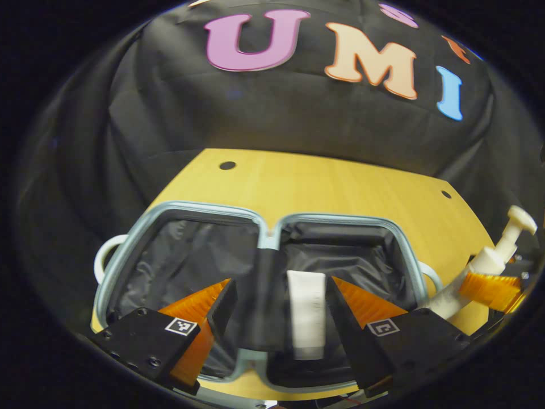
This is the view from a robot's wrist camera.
Can you tell how far the spot at pixel <168, 155> is from the camera?
About 25 inches
From the spot at pixel <360, 317>, how far is the spot at pixel <177, 164>?
About 31 inches
The spot at pixel <338, 170> is how far from the camera?
About 22 inches
Which is further off, the spot at pixel <360, 317> or the spot at pixel <293, 87>?
The spot at pixel <293, 87>
Tell me the distance from the camera to the spot at pixel <175, 209>.
About 12 inches
Depth of the spot at pixel <177, 164> minus depth of the spot at pixel <351, 97>?
About 9 inches
